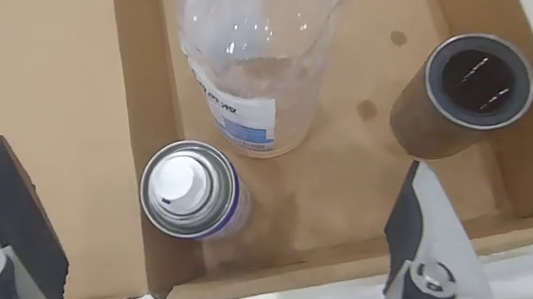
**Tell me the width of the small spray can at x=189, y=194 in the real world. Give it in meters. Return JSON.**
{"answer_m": 0.045}

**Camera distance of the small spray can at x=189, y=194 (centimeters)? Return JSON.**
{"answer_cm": 15.6}

